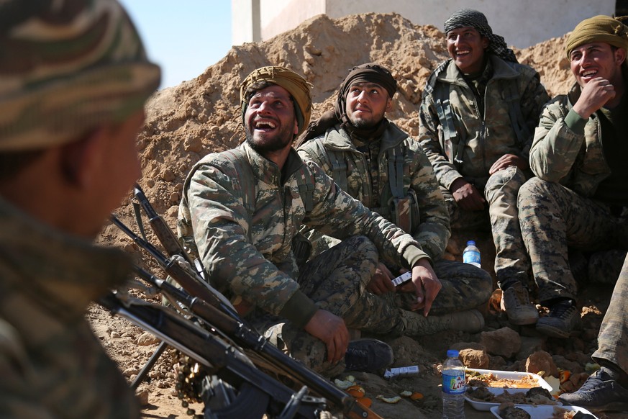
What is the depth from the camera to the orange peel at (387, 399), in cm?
386.1
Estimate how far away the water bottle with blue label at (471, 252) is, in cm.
568.8
